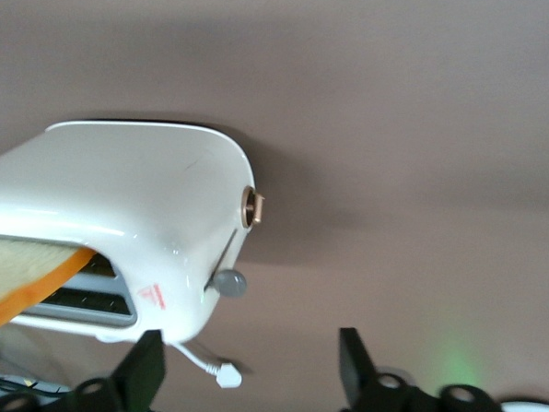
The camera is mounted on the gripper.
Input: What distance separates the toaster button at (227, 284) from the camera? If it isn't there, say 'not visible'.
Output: Its depth is about 25.0cm.
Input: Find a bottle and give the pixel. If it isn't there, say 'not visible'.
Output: not visible
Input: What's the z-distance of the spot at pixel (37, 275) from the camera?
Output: 20.3cm from the camera.
